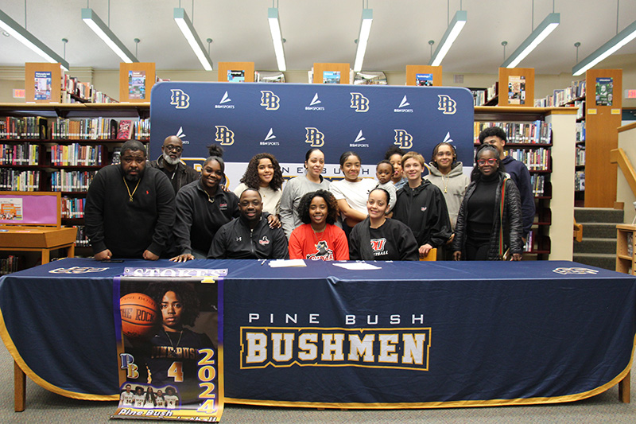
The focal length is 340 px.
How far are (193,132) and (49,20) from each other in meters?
5.44

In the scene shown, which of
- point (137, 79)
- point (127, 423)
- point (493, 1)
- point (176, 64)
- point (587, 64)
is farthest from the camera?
point (176, 64)

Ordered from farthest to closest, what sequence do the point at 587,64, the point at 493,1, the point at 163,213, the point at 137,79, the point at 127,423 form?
the point at 587,64 > the point at 493,1 > the point at 137,79 > the point at 163,213 > the point at 127,423

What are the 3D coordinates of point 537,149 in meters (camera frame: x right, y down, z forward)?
(3.06, -0.86, 4.79)

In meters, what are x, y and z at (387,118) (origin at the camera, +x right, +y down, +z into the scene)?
(0.74, -1.00, 3.66)

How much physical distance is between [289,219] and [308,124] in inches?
53.1

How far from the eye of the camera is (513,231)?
2.38 m

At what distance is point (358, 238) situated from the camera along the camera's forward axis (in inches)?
92.4

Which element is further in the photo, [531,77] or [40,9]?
[40,9]

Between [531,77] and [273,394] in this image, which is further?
[531,77]

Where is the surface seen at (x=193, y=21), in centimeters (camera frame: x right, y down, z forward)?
(-237, -364, 657)

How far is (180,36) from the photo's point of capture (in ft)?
23.6

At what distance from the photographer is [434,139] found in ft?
12.0

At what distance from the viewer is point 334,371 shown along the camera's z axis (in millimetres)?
1621

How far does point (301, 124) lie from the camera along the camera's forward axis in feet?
12.0

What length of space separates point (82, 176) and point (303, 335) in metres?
4.65

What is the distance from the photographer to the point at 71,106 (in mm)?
4727

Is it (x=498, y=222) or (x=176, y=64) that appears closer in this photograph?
(x=498, y=222)

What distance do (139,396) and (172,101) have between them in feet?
9.51

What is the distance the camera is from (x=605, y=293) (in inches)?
65.6

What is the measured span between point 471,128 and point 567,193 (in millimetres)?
2106

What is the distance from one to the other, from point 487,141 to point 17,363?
340 cm

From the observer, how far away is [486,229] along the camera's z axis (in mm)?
2461
